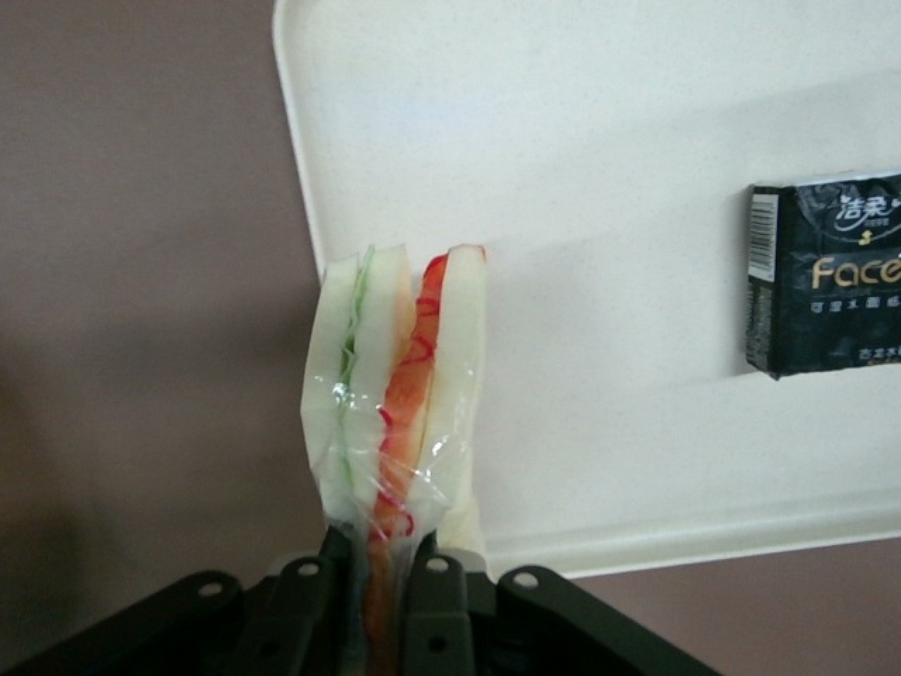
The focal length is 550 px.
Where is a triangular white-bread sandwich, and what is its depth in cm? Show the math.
Location: (361, 324)
Endpoints: (325, 513), (377, 252)
Size in the image = √((377 - 325)² + (513 - 252)²) = 266 px
Physical size ≈ 7.1 cm
Depth = focal length × physical size / size in the image = 550 × 7.1 / 266 = 14.7 cm
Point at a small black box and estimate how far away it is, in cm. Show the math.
Location: (824, 247)
Endpoints: (823, 179), (823, 371)
Size in the image = 371 - 179 = 192 px
Physical size ≈ 7.1 cm
Depth = focal length × physical size / size in the image = 550 × 7.1 / 192 = 20.3 cm
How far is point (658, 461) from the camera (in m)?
0.25
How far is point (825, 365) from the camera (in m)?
0.21
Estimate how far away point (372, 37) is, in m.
0.20
